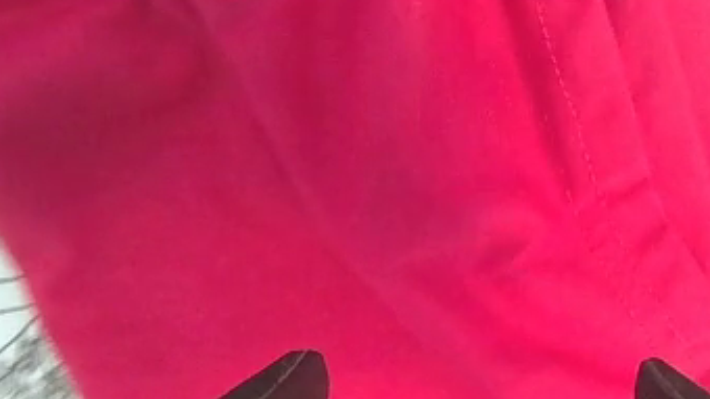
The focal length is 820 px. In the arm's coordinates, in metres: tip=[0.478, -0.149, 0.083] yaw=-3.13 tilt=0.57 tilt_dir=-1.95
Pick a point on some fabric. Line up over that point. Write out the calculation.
Fabric: pixel (383, 72)
Where the gripper would land: (420, 271)
Offset right in the picture ≈ -0.007 m
Offset up in the picture ≈ 0.048 m
Picture right, in the arm's axes = (cos(yaw), sin(yaw)) = (cos(-3.13), sin(-3.13)) = (-1.000, -0.012)
Picture up, in the arm's axes = (-sin(yaw), cos(yaw)) = (0.012, -1.000)
Move = offset right × picture right + offset up × picture up = -0.007 × (-1.000, -0.012) + 0.048 × (0.012, -1.000) = (0.008, -0.048) m
New position = tip + move = (0.478, -0.149) + (0.008, -0.048) = (0.486, -0.197) m
Distance to move = √(0.008² + (-0.048)²) = 0.049 m
Lined up before the move (within 0.02 m)? 0.049 ≥ 0.02, so no
